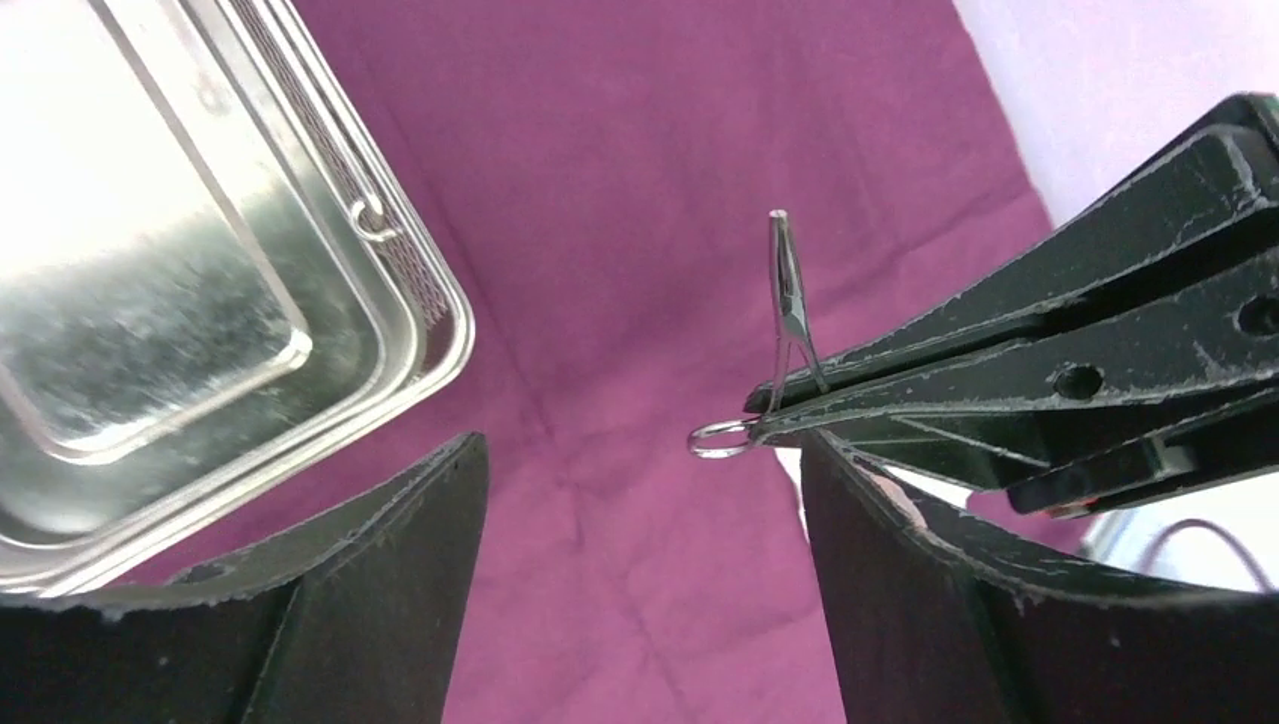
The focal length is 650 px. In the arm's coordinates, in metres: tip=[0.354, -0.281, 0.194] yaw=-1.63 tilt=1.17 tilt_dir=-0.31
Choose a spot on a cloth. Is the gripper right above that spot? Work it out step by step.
Cloth: pixel (601, 128)
Going straight down, the gripper lands at: (451, 478)
Offset right in the picture ≈ 0.070 m
Offset up in the picture ≈ 0.197 m
Picture right, in the arm's axes = (cos(yaw), sin(yaw)) = (cos(-1.63), sin(-1.63)) = (-0.059, -0.998)
Picture up, in the arm's axes = (-sin(yaw), cos(yaw)) = (0.998, -0.059)
Move = offset right · picture right + offset up · picture up = 0.070 · (-0.059, -0.998) + 0.197 · (0.998, -0.059) = (0.192, -0.081) m
Goal = tip + move = (0.354, -0.281) + (0.192, -0.081) = (0.546, -0.362) m
Length of the move = √(0.192² + (-0.081)²) = 0.208 m
Lined up (within 0.02 m)? 0.208 ≥ 0.02, so no
